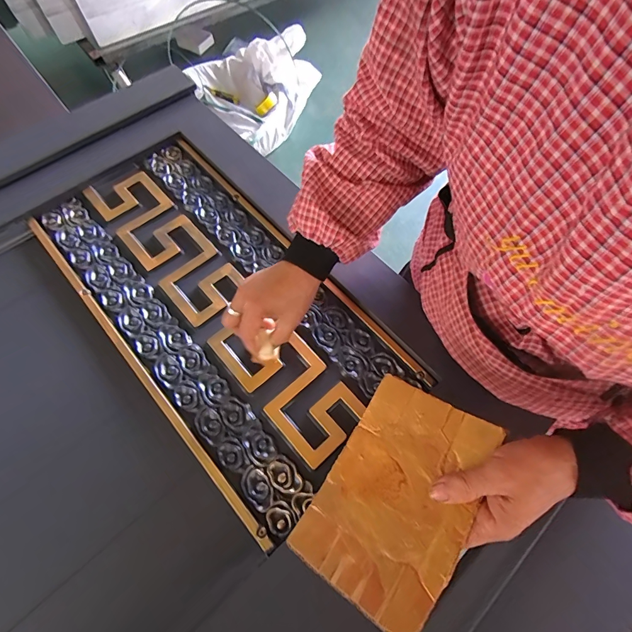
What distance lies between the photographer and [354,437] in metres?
0.334

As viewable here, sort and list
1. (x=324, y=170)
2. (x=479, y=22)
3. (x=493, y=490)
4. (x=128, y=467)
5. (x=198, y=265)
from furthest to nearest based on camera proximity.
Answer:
(x=198, y=265) → (x=128, y=467) → (x=324, y=170) → (x=493, y=490) → (x=479, y=22)

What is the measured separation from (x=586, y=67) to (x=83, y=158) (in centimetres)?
64.8

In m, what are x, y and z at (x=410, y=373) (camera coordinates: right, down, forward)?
(0.119, 0.072, 0.460)

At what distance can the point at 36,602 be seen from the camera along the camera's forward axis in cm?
36.5

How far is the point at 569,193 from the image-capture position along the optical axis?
0.204 m

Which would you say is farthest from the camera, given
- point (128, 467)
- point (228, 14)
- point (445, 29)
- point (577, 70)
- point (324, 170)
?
point (228, 14)

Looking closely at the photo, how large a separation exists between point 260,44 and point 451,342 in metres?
1.644

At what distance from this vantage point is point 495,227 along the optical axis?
0.253m

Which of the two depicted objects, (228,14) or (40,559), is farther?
(228,14)

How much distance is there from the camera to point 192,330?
0.478 metres

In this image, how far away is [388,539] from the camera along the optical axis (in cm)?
28.4

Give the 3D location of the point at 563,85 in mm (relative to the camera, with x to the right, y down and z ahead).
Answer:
(127, -119, 189)

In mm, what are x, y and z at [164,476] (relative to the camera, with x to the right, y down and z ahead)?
(-169, 179, 409)

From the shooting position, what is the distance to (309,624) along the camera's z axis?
0.352 m

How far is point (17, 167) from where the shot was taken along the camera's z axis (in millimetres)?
536

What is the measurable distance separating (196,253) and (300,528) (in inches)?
15.03

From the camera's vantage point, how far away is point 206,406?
1.438 feet

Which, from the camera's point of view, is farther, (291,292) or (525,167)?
(291,292)

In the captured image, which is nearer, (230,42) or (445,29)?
(445,29)

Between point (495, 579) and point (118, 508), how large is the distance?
1.271 ft

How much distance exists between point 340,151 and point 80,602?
20.43 inches

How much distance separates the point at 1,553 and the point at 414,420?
0.439 metres
